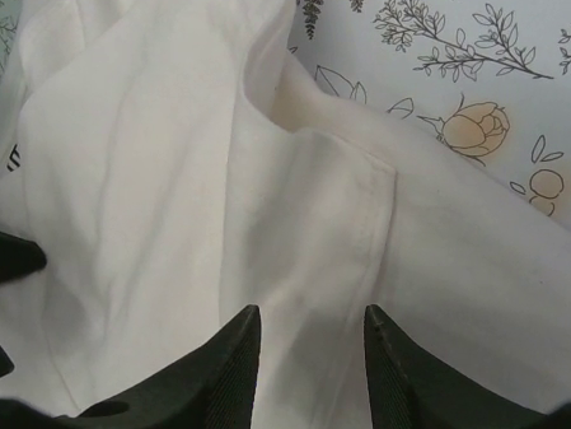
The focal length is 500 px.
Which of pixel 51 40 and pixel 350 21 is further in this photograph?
pixel 51 40

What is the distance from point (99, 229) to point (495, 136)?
0.16 m

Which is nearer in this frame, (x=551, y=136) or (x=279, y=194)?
(x=551, y=136)

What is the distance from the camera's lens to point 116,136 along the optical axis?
21.4cm

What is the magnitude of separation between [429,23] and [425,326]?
94mm

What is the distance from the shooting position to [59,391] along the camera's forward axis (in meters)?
0.24

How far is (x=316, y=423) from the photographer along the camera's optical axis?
158 millimetres

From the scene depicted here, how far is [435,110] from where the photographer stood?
6.07 inches

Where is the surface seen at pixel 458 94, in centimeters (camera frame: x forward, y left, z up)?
(15.1, -5.2, 3.6)

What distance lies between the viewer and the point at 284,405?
0.538 ft

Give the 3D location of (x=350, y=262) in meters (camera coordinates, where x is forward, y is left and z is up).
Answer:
(0.154, -0.020, -0.015)

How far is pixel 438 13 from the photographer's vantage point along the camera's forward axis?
0.16 metres

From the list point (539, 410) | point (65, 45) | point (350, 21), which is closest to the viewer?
point (539, 410)

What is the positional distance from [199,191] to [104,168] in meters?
0.05

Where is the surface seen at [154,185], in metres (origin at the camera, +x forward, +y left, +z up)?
(0.204, 0.052, 0.011)

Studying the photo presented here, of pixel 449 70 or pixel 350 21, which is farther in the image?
pixel 350 21

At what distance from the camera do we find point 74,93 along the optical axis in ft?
0.73

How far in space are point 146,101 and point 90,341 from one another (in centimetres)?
10.9

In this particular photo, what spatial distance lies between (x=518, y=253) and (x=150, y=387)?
10.2 centimetres

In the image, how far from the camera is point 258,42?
174mm

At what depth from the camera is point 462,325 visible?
143 mm

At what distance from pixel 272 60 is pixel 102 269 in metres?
0.12

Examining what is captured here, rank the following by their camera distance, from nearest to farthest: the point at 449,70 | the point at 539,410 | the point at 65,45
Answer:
1. the point at 539,410
2. the point at 449,70
3. the point at 65,45
